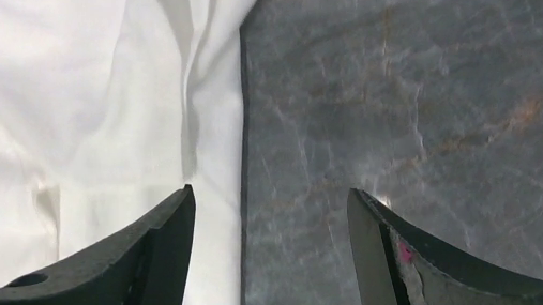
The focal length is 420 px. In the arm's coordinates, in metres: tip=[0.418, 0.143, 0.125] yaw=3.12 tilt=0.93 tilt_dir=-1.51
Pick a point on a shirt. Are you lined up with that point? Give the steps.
Shirt: at (74, 45)
Where the gripper would land, going straight down: (293, 185)
Offset right in the picture ≈ -0.135 m
Offset up in the picture ≈ 0.088 m
Picture right, in the arm's axes = (cos(yaw), sin(yaw)) = (cos(3.12), sin(3.12)) = (-1.000, 0.022)
Picture up, in the arm's axes = (-sin(yaw), cos(yaw)) = (-0.022, -1.000)
Move = offset right × picture right + offset up × picture up = -0.135 × (-1.000, 0.022) + 0.088 × (-0.022, -1.000) = (0.133, -0.091) m
Target = tip + move = (0.418, 0.143) + (0.133, -0.091) = (0.551, 0.052) m
Distance to move = √(0.133² + (-0.091)²) = 0.161 m
Lined up (within 0.02 m)? 0.161 ≥ 0.02, so no
